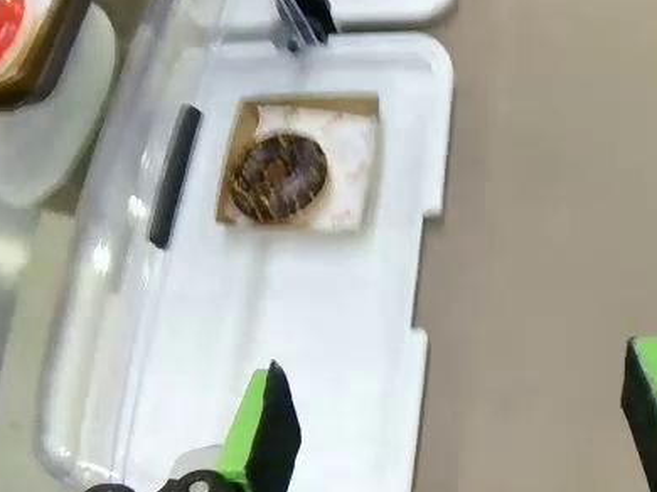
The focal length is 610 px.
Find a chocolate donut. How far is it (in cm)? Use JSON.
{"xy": [277, 176], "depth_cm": 53.9}
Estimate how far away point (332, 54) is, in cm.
59.3
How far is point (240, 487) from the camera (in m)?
0.099
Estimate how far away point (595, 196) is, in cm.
51.4
